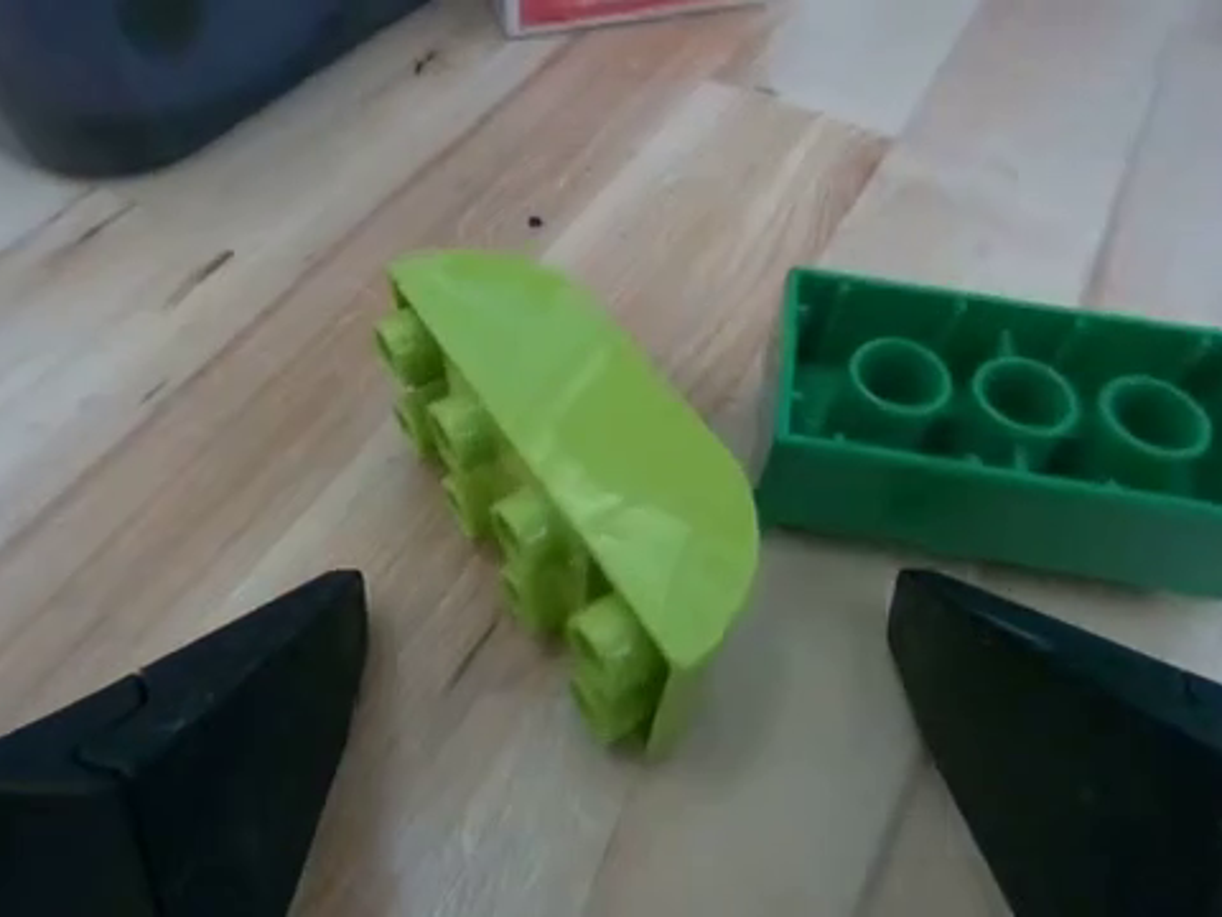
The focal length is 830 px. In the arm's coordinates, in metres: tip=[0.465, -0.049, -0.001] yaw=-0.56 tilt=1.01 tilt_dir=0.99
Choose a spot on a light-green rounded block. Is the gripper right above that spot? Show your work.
Light-green rounded block: at (574, 510)
Going straight down, the gripper lands at: (641, 610)
Gap right in the picture ≈ -0.010 m
Gap up in the picture ≈ -0.003 m
Picture right, in the arm's axes = (cos(yaw), sin(yaw)) = (cos(-0.56), sin(-0.56)) = (0.847, -0.531)
Picture up, in the arm's axes = (-sin(yaw), cos(yaw)) = (0.531, 0.847)
Move = gap right × picture right + gap up × picture up = -0.010 × (0.847, -0.531) + (-0.003) × (0.531, 0.847) = (-0.010, 0.003) m
New position = tip + move = (0.465, -0.049) + (-0.010, 0.003) = (0.455, -0.046) m
Length of the move = √((-0.010)² + 0.003²) = 0.010 m
Lined up (within 0.02 m)? 0.010 < 0.02, so yes
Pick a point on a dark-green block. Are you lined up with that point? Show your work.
Dark-green block: at (1032, 436)
Going straight down, the gripper lands at: (641, 610)
Gap right in the picture ≈ 0.048 m
Gap up in the picture ≈ 0.014 m
Picture right, in the arm's axes = (cos(yaw), sin(yaw)) = (cos(-0.56), sin(-0.56)) = (0.847, -0.531)
Picture up, in the arm's axes = (-sin(yaw), cos(yaw)) = (0.531, 0.847)
Move = gap right × picture right + gap up × picture up = 0.048 × (0.847, -0.531) + 0.014 × (0.531, 0.847) = (0.048, -0.014) m
New position = tip + move = (0.465, -0.049) + (0.048, -0.014) = (0.513, -0.063) m
Length of the move = √(0.048² + (-0.014)²) = 0.050 m
Lined up (within 0.02 m)? 0.050 ≥ 0.02, so no
